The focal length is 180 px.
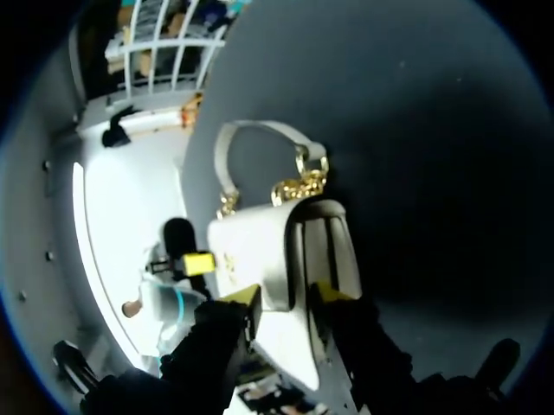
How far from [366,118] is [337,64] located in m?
0.04

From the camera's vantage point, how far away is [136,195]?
195.7 centimetres

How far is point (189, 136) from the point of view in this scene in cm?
257.4

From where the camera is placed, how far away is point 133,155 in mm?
1956

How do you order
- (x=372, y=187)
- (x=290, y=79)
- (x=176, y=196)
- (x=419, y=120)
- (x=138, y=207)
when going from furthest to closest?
(x=176, y=196) → (x=138, y=207) → (x=290, y=79) → (x=372, y=187) → (x=419, y=120)

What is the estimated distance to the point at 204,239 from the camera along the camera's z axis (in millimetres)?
538

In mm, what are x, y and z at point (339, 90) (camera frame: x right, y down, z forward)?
(32, -75, 88)

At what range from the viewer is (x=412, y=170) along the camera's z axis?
0.233 feet

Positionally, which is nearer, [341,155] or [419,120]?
[419,120]

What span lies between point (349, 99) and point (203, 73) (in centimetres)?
356.8

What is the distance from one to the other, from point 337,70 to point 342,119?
0.03 m

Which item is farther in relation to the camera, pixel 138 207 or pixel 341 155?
pixel 138 207

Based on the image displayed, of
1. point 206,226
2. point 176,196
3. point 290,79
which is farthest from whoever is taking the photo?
point 176,196

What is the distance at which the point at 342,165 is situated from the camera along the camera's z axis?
0.341 feet

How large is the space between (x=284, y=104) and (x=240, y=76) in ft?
0.34

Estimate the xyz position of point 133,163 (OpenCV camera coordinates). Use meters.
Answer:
(-2.255, -0.766, 1.955)

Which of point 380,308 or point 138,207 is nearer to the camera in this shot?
point 380,308

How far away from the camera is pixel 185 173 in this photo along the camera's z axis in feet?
2.08

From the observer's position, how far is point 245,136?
189 millimetres

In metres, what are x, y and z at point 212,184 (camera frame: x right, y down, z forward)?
(-0.142, -0.059, 0.332)

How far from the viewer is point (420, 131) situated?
0.203 feet

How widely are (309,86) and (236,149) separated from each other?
13.3 cm

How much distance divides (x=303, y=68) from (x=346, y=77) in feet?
0.13
